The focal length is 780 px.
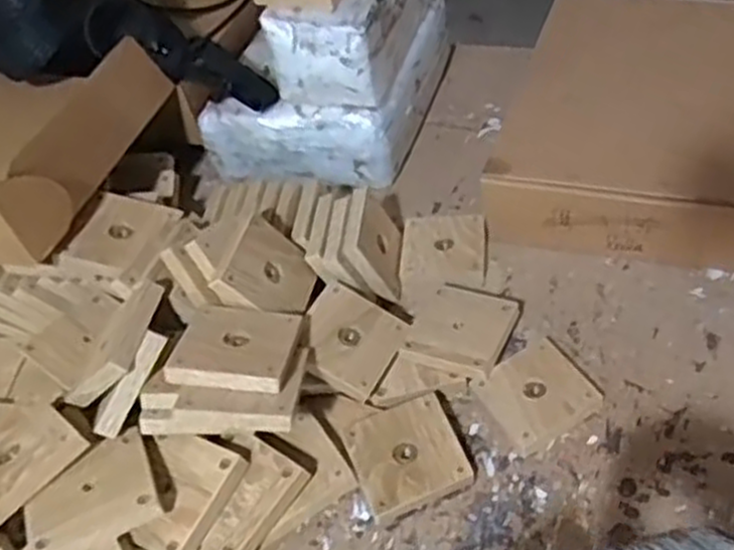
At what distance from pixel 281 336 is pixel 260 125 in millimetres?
298

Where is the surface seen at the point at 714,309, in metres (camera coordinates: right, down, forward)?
(0.319, 0.032, 0.676)

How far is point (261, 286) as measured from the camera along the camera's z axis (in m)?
0.689

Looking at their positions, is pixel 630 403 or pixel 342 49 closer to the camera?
pixel 630 403

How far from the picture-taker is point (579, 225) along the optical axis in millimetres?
732

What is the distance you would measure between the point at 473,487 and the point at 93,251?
1.266ft

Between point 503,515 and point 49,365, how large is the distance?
399mm

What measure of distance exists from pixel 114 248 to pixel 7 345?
0.157 m

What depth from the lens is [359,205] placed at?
2.452 ft

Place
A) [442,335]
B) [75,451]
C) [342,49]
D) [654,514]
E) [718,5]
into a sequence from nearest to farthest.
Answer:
[654,514] → [75,451] → [442,335] → [342,49] → [718,5]

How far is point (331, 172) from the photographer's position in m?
0.887

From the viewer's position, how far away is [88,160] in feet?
2.508

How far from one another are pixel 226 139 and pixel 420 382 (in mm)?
364

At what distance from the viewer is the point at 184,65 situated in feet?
2.787

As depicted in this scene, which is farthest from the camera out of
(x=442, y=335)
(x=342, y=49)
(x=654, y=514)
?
(x=342, y=49)

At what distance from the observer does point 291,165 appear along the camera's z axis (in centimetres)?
89.1

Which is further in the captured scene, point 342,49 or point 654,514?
point 342,49

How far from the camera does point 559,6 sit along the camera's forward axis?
3.168ft

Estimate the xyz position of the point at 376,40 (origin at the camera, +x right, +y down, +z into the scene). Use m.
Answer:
(0.012, -0.237, 0.795)

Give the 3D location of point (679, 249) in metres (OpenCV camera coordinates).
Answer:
(0.300, -0.024, 0.713)

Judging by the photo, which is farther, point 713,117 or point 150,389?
point 713,117

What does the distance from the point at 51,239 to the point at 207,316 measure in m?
0.158

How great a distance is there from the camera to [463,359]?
668mm
